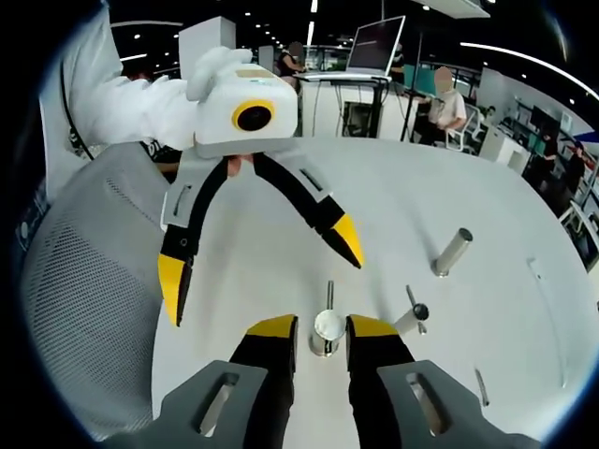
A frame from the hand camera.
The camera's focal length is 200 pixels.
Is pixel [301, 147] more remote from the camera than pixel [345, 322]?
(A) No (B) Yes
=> B
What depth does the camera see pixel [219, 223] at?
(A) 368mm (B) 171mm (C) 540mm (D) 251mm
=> D
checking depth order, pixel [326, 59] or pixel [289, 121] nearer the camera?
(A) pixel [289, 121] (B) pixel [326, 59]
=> A
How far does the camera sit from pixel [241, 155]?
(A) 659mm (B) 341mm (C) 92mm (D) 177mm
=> D
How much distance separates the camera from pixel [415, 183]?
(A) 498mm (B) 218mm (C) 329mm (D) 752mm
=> C
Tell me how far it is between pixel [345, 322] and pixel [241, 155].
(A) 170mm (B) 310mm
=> A
